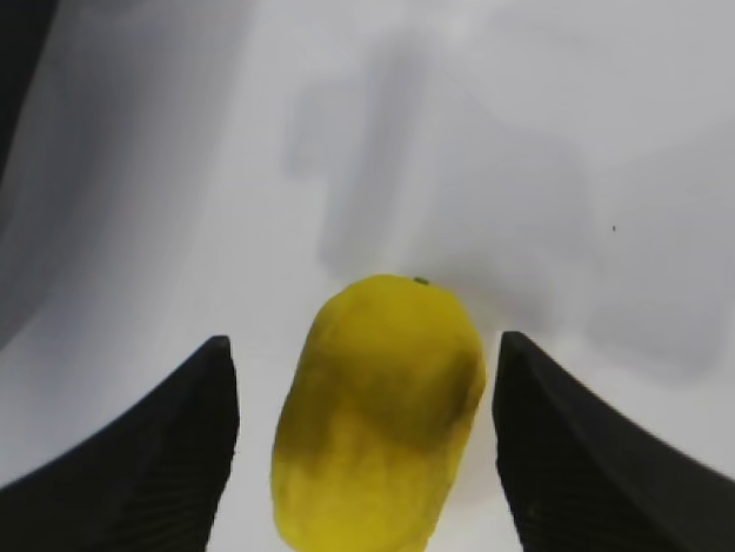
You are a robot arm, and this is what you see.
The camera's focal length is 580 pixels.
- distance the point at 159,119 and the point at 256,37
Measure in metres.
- About 0.044 metres apart.
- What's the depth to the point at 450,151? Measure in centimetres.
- 15.9 centimetres, roughly.
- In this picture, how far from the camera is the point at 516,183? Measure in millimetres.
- Looks like 152 millimetres.
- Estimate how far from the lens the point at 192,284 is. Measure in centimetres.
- About 18.7 centimetres from the camera.
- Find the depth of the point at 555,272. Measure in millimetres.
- Around 148 millimetres.
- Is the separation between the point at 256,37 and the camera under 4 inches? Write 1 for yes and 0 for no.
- 0
